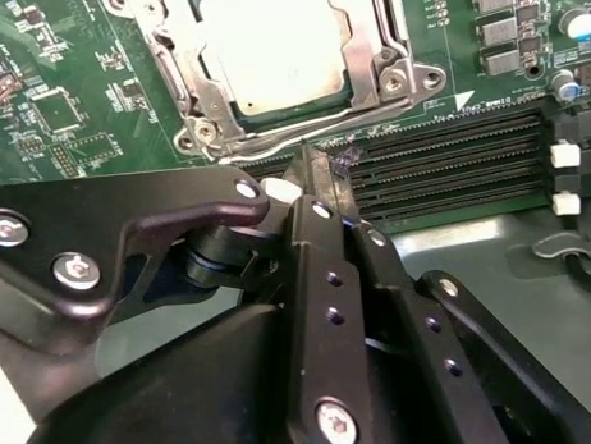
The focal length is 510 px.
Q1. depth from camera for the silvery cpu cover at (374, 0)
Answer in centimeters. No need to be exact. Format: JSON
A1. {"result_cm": 15}

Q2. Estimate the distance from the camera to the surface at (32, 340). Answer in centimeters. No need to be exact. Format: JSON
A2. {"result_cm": 7}

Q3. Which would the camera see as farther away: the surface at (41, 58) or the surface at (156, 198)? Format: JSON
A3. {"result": "surface at (41, 58)"}

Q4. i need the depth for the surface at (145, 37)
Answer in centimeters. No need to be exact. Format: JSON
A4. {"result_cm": 17}

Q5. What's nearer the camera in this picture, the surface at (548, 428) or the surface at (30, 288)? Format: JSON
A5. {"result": "surface at (30, 288)"}

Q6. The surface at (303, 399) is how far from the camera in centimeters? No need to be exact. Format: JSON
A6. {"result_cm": 7}

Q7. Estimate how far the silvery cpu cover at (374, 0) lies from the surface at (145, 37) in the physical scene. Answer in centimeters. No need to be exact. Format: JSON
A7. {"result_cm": 8}

